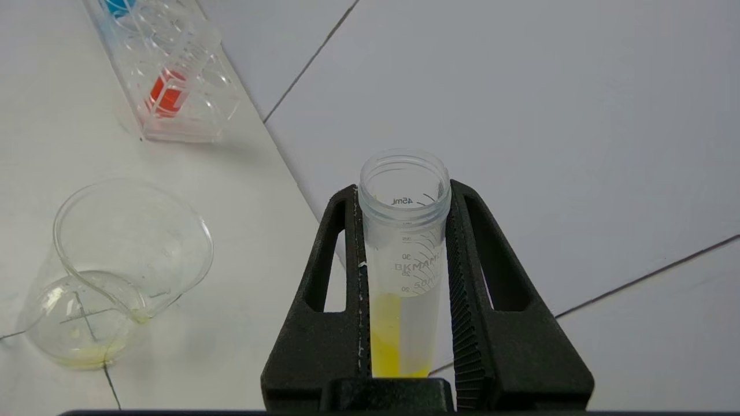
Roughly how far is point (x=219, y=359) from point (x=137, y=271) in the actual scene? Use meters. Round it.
0.10m.
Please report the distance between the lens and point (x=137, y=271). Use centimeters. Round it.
29cm.
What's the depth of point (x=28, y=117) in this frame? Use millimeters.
305mm.
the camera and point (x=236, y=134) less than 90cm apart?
Yes.
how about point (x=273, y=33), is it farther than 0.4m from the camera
Yes.
